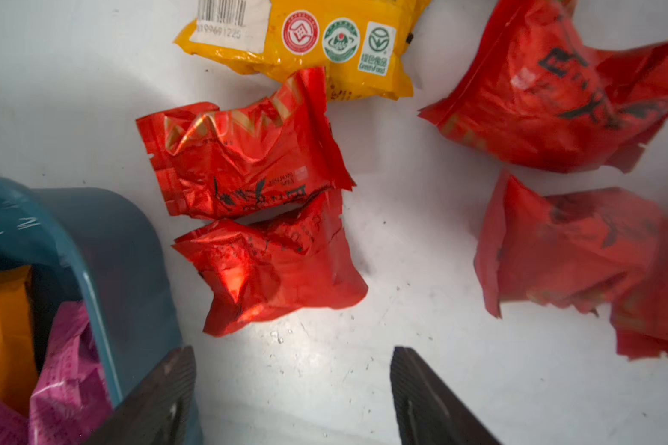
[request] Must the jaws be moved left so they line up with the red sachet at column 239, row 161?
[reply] Yep
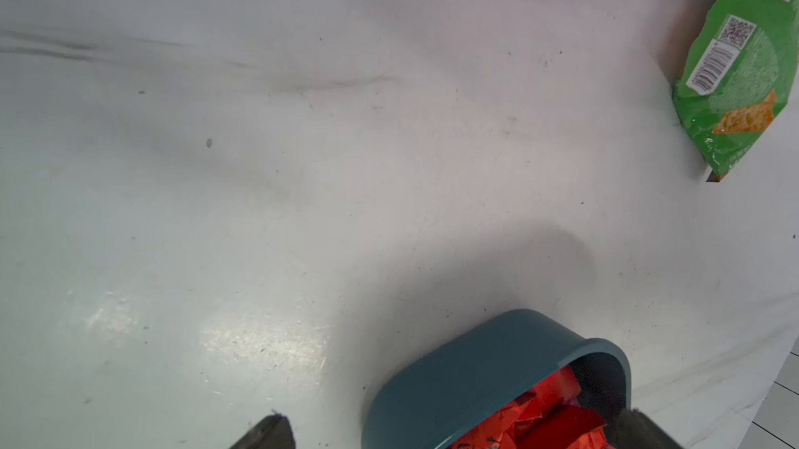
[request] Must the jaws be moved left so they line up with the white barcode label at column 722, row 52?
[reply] Nope
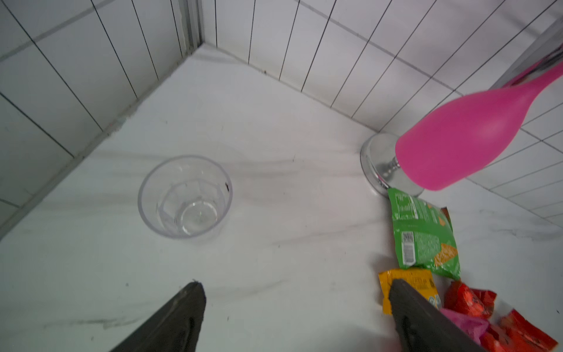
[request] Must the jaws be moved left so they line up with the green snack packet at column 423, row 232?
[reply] Nope
